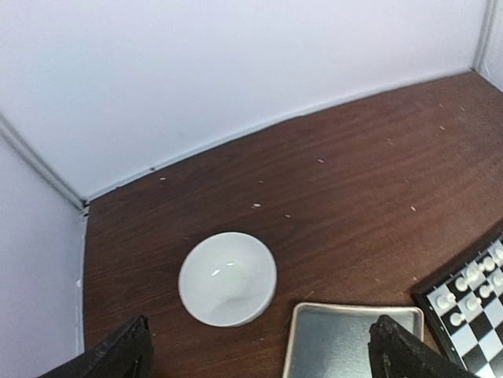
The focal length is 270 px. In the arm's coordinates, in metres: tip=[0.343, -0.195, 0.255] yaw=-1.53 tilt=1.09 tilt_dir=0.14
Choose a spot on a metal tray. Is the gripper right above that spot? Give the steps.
Metal tray: at (328, 338)
Spot straight below the gripper: (298, 358)
Error right in the picture ~ 0.039 m
Error up in the picture ~ 0.023 m
Picture right, in the arm's axes = (cos(yaw), sin(yaw)) = (cos(-1.53), sin(-1.53)) = (0.041, -0.999)
Picture up, in the arm's axes = (-sin(yaw), cos(yaw)) = (0.999, 0.041)
Move = error right * picture right + error up * picture up = 0.039 * (0.041, -0.999) + 0.023 * (0.999, 0.041) = (0.025, -0.038) m
Target = tip + move = (0.343, -0.195) + (0.025, -0.038) = (0.368, -0.233) m
Length of the move = sqrt(0.025**2 + (-0.038)**2) = 0.045 m
Lined up (within 0.02 m)? 0.045 >= 0.02, so no
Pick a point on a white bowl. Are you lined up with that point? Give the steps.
White bowl: at (228, 273)
Spot straight below the gripper: (298, 358)
Error right in the picture ~ -0.087 m
Error up in the picture ~ 0.112 m
Picture right, in the arm's axes = (cos(yaw), sin(yaw)) = (cos(-1.53), sin(-1.53)) = (0.041, -0.999)
Picture up, in the arm's axes = (-sin(yaw), cos(yaw)) = (0.999, 0.041)
Move = error right * picture right + error up * picture up = -0.087 * (0.041, -0.999) + 0.112 * (0.999, 0.041) = (0.108, 0.092) m
Target = tip + move = (0.343, -0.195) + (0.108, 0.092) = (0.451, -0.103) m
Length of the move = sqrt(0.108**2 + 0.092**2) = 0.142 m
Lined up (within 0.02 m)? 0.142 >= 0.02, so no
